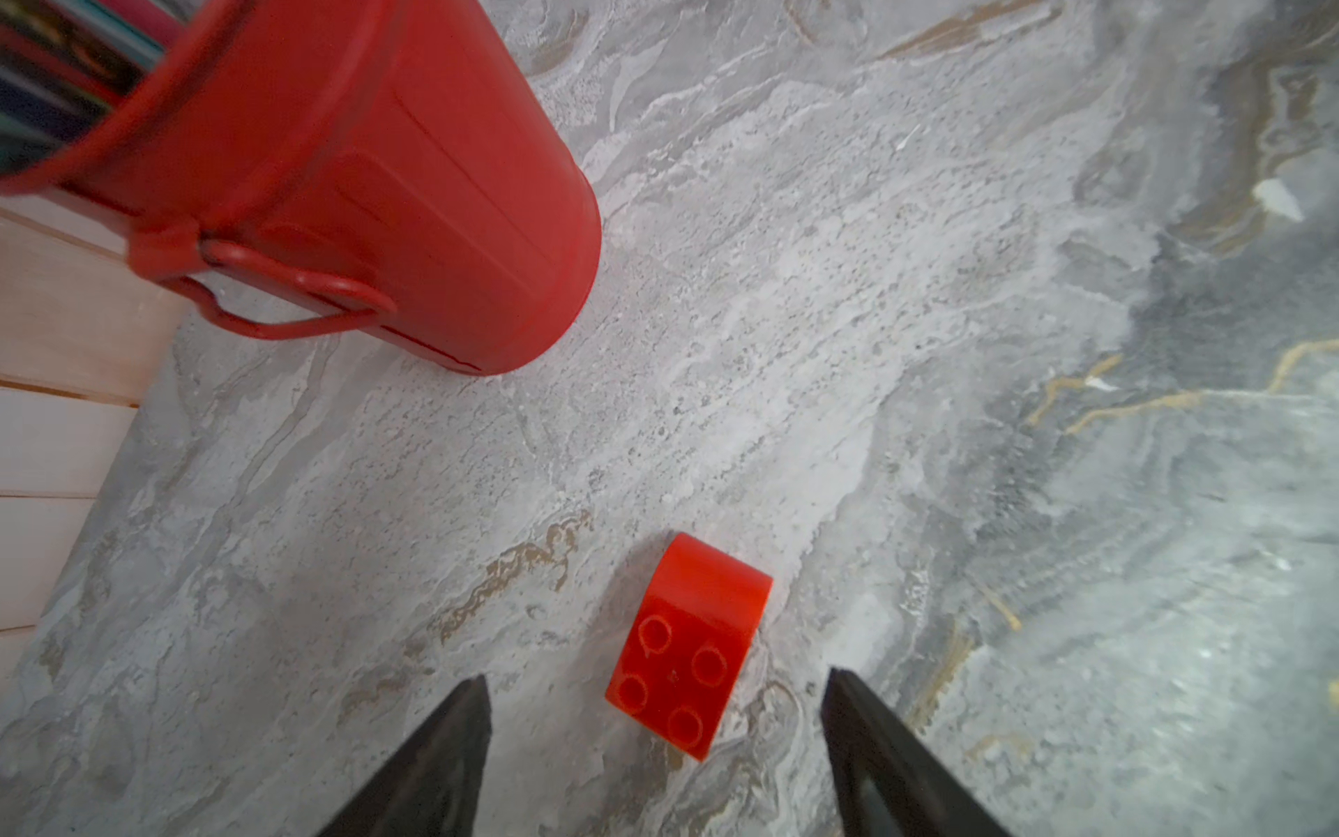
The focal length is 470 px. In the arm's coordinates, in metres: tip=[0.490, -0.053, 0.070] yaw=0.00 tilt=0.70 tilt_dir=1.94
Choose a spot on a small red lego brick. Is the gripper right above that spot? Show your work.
Small red lego brick: at (687, 644)
Going straight down, the gripper lands at: (693, 648)
Gap right in the image ~ -0.001 m
Gap up in the image ~ 0.001 m
Image right, in the arm's axes = (cos(yaw), sin(yaw)) = (cos(0.00), sin(0.00)) = (1.000, 0.000)
Image up, in the arm's axes = (-sin(yaw), cos(yaw)) = (0.000, 1.000)
Move = gap right * image right + gap up * image up = -0.001 * (1.000, 0.000) + 0.001 * (0.000, 1.000) = (-0.001, 0.001) m
Goal = tip + move = (0.490, -0.053) + (-0.001, 0.001) = (0.489, -0.052) m
Length of the move = sqrt((-0.001)**2 + 0.001**2) = 0.001 m
Lined up (within 0.02 m)? 0.001 < 0.02, so yes
